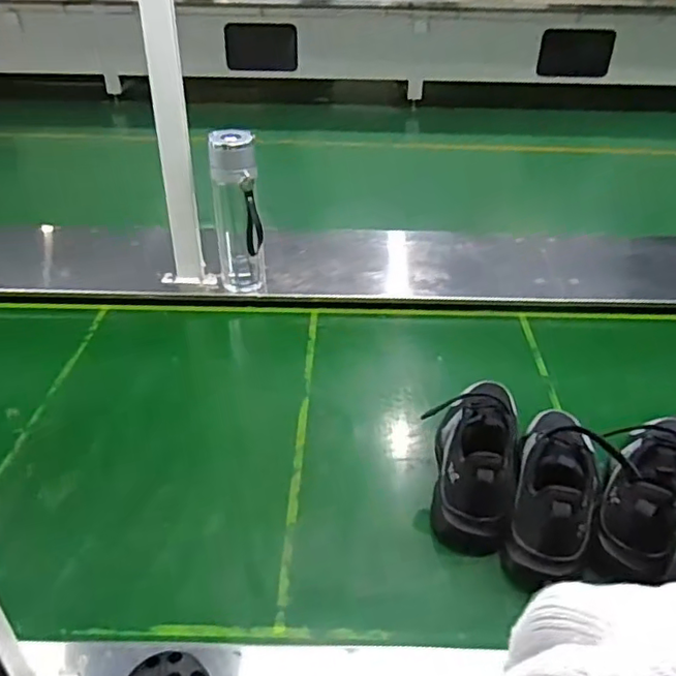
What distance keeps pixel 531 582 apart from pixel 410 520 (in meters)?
0.137

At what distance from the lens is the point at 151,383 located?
0.852 m

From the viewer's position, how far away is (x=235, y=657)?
52.2 centimetres

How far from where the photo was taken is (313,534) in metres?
0.645

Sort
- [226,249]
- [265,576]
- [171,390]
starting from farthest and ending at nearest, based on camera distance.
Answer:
1. [226,249]
2. [171,390]
3. [265,576]

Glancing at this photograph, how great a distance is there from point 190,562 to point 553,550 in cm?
35.7

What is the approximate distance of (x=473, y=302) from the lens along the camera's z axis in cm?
102.0

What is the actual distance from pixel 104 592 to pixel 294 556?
7.28 inches

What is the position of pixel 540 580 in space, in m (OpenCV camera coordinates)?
(0.193, 0.232, 0.593)

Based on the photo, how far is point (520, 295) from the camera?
1.031 meters

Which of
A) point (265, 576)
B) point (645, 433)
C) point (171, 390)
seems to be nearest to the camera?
point (265, 576)

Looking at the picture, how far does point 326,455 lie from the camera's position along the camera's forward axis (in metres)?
0.737

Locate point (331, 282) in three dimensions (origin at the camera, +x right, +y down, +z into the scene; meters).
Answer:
(-0.012, -0.098, 1.103)

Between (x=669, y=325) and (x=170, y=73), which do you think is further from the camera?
(x=669, y=325)

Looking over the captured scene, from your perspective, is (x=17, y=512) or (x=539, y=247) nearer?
(x=17, y=512)

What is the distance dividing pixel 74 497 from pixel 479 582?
1.445 ft

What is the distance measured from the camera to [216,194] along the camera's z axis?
3.047ft

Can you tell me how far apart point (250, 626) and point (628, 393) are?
0.650m

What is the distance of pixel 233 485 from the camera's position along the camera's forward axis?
2.332 ft

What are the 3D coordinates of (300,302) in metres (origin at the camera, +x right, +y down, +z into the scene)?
(-0.063, -0.060, 1.036)

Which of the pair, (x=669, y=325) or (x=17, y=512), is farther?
(x=669, y=325)

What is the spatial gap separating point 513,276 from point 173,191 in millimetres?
575

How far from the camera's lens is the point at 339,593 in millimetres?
587
